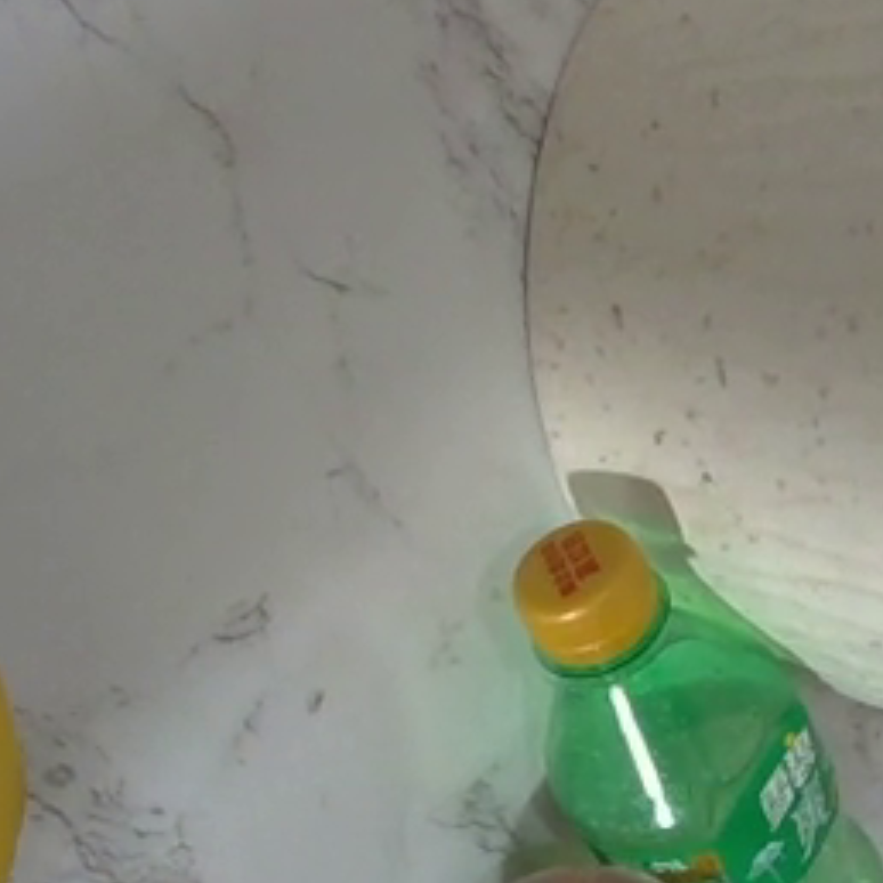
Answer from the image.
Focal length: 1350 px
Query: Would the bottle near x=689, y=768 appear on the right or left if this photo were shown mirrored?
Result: left
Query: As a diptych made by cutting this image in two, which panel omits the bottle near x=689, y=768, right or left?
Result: left
